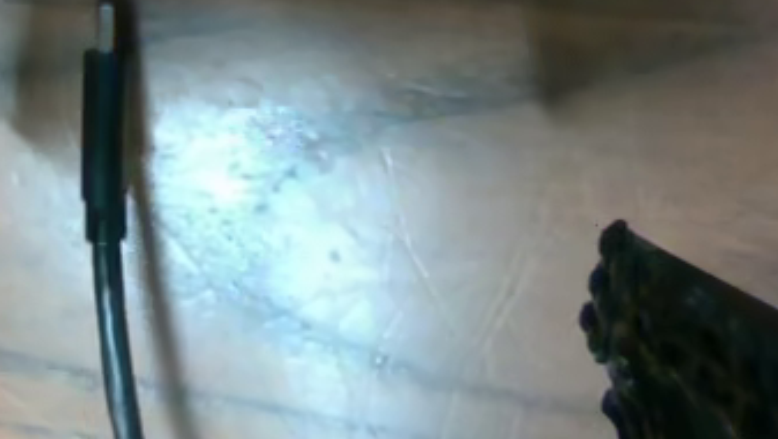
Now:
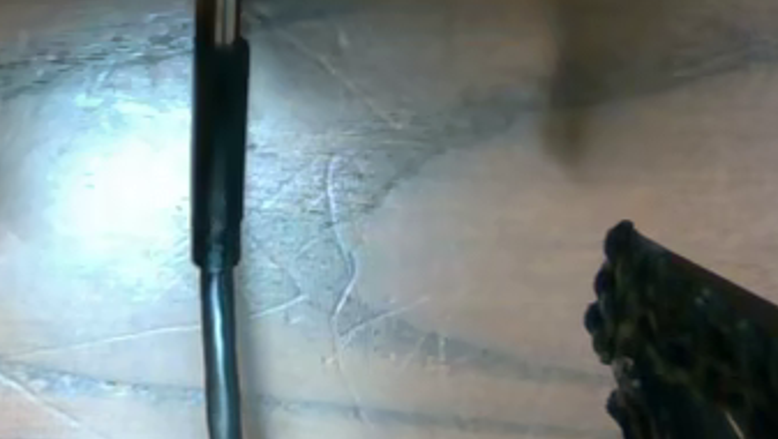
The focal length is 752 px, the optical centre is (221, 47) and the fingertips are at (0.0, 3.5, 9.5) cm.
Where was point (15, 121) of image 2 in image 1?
out of view
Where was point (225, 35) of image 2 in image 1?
[102, 46]
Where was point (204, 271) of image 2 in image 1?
[95, 246]
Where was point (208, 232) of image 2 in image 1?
[94, 209]
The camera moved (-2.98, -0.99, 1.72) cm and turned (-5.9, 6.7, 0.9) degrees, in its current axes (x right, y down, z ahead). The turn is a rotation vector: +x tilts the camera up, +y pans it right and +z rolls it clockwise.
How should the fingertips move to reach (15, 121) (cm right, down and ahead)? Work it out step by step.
In image 1: out of view, so can't triangulate
Depth ≈ 10.4 cm
Right of the camera = (x - centre x) · depth / focal length = (15 - 221) · 10.4 / 752 = -2.8 cm
Down from the camera = (y - centre y) · depth / focal length = (121 - 47) · 10.4 / 752 = 1.0 cm
From the fingertips = (right, down, depth) - fingertips = (-2.8, 1.0, 10.4) - (0.0, 3.5, 9.5) = (-2.8, -2.5, 0.9) cm
Between the fingers? no
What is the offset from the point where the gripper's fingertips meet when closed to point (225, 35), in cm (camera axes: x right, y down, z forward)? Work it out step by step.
In image 1: (102, 46)
Lens distortion: small
With the camera's turn undone = (102, 46) rotated by (5.9, -6.7, -0.9) degrees = (8, -30)
Disparity in x = 8 - 225 = -217 px
Pixels from centre = 8 - 221 = -213 px
Depth = (focal length · move right - pixels from centre · move ahead) / disparity = (752 · (-2.98) - (-213) · 1.72) / (-217) = (-2240.96 - (-366.36)) / (-217) = -1874.6 / (-217) = 8.6 cm
Right of the camera = (x - centre x) · depth / focal length = (225 - 221) · 8.6 / 752 = 0.0 cm
Down from the camera = (y - centre y) · depth / focal length = (35 - 47) · 8.6 / 752 = -0.1 cm
From the fingertips = (right, down, depth) - fingertips = (0.0, -0.1, 8.6) - (0.0, 3.5, 9.5) = (0.0, -3.6, -0.9) cm
Between the fingers? no
